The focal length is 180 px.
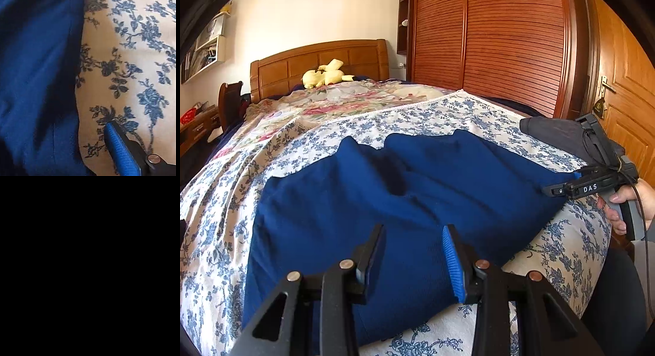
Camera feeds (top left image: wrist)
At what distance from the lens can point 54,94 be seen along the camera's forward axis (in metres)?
0.117

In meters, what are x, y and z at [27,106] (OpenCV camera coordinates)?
(-0.039, 0.012, 0.110)

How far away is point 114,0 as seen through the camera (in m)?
0.249

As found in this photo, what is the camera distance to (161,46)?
20.8 cm

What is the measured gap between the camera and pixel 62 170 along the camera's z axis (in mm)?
93

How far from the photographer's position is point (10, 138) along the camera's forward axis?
0.099 m

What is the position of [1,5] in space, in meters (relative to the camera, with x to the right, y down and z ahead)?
(-0.090, -0.090, 0.158)

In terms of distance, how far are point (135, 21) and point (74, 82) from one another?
0.486 feet

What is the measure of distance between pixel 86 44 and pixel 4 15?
93 mm

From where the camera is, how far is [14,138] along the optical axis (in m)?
0.099

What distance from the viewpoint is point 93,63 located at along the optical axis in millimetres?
178

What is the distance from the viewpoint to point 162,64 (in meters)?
0.190

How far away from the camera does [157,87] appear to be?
16.8 centimetres

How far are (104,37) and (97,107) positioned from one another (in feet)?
0.301

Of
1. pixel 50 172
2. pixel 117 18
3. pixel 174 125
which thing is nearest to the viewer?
pixel 50 172

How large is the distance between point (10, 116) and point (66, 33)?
0.088m

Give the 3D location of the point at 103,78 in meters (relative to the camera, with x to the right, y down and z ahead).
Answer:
(0.015, -0.009, 0.169)

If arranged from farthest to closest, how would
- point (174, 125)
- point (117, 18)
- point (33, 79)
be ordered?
1. point (117, 18)
2. point (174, 125)
3. point (33, 79)

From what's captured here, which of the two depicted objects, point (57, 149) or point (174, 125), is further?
point (174, 125)

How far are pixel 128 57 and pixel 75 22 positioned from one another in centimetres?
6.9

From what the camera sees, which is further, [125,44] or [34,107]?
[125,44]

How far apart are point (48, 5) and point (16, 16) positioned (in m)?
0.041

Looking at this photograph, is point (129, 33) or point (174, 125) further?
point (129, 33)
